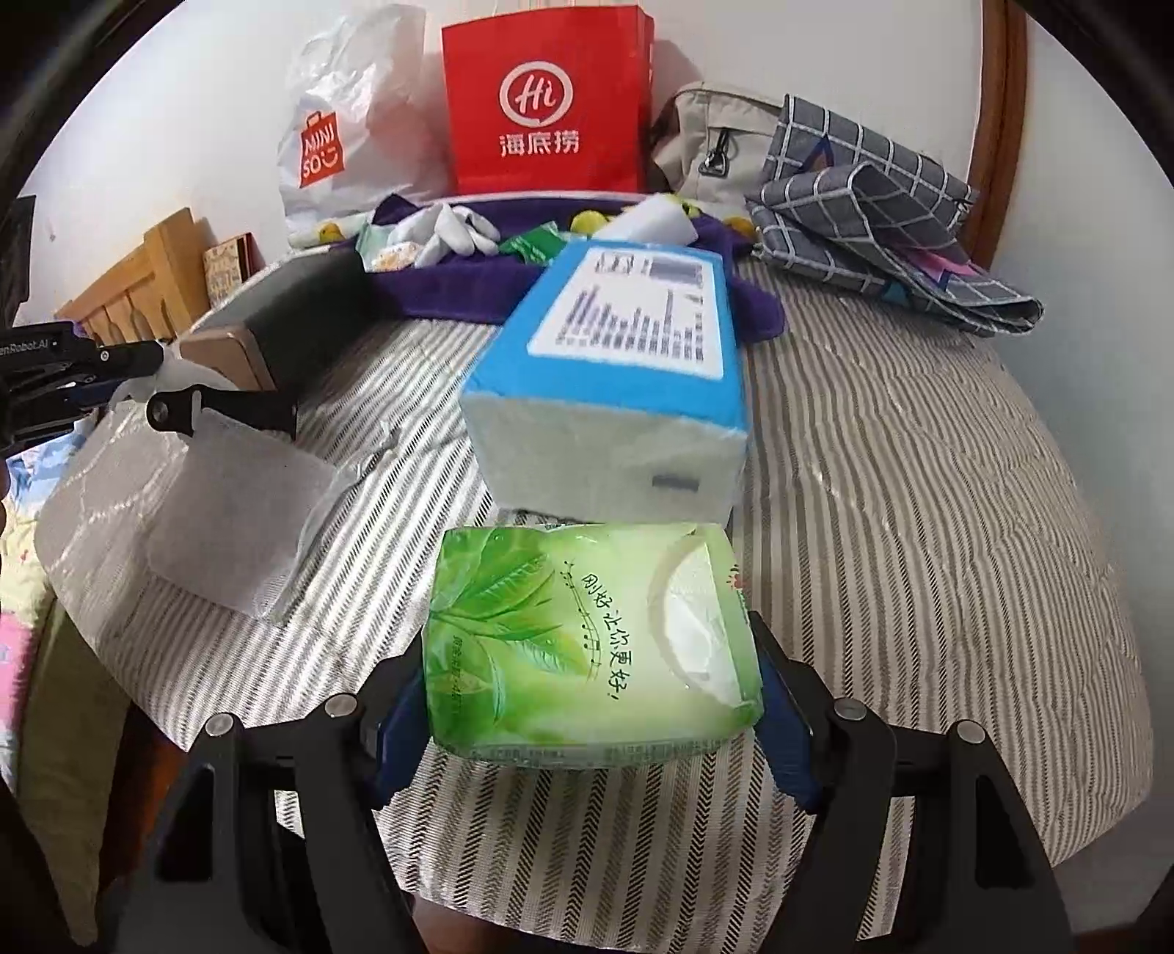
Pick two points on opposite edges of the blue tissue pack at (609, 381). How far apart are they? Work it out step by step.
Real size ≈ 8.6 cm
Edges: (467, 378), (741, 384)
Size in pixels = √((741 - 467)² + (384 - 378)²) = 274 px
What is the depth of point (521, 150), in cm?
40.3
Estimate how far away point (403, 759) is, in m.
0.07
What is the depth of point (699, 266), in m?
0.20
